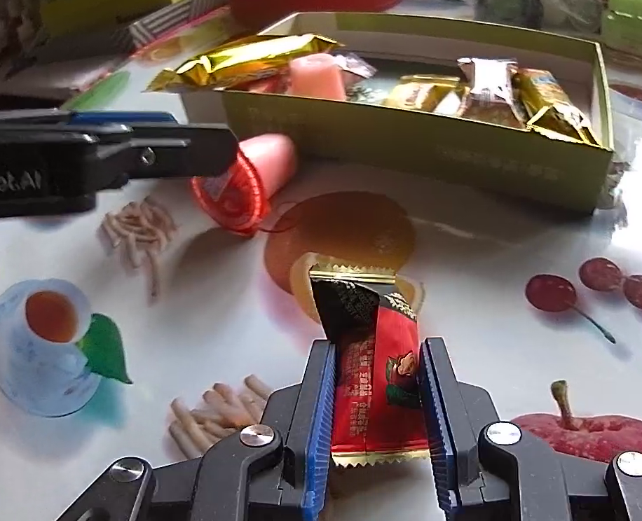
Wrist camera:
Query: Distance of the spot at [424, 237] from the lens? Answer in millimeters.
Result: 181
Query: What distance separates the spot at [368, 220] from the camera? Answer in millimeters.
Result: 194
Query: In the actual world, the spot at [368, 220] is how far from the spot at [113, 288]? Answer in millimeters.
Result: 127
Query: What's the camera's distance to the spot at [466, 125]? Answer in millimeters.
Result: 174
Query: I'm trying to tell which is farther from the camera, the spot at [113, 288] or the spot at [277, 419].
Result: spot at [113, 288]
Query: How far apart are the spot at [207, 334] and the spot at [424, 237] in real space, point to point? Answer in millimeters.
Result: 99
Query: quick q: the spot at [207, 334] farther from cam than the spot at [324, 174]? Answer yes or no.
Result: No
